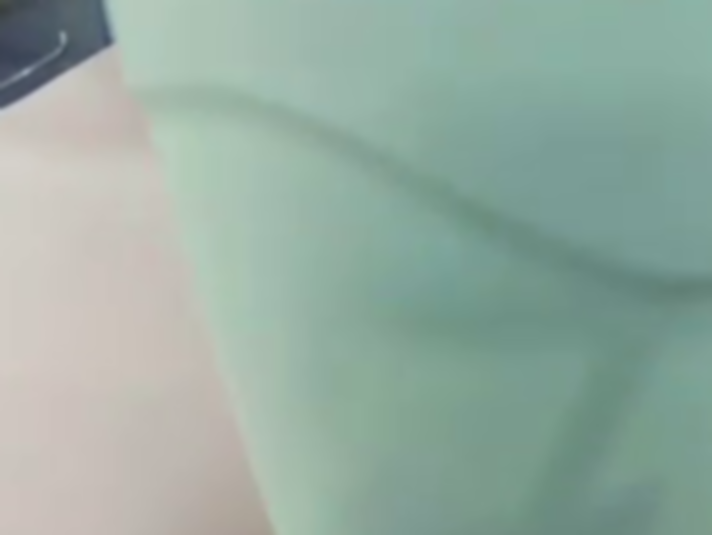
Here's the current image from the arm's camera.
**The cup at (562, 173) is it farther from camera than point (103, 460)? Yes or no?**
no

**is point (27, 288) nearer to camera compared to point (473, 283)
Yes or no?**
no

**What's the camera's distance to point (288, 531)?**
Somewhere near 4 inches.

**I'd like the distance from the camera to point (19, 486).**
Point (19, 486) sits about 7 inches away.

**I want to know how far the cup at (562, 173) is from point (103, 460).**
I'd say 6 inches.

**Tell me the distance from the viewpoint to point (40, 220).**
The depth is 10 inches.

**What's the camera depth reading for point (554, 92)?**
Close to 2 inches.

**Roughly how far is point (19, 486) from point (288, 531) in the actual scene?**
About 4 inches apart.

